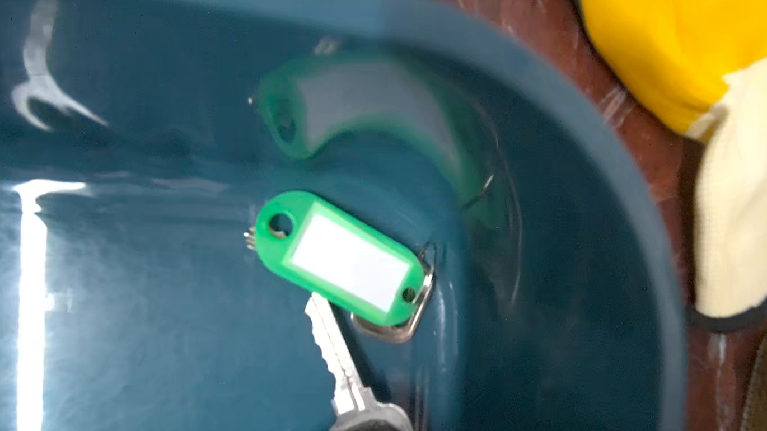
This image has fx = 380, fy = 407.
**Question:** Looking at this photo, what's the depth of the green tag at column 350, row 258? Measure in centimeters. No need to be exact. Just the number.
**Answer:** 10

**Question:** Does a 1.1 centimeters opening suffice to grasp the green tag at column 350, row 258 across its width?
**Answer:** nope

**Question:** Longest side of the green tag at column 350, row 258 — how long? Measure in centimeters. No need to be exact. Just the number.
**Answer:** 5

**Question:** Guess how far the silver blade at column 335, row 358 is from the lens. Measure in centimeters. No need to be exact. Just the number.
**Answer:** 11

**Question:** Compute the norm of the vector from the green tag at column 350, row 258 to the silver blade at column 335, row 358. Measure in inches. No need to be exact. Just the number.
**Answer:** 1

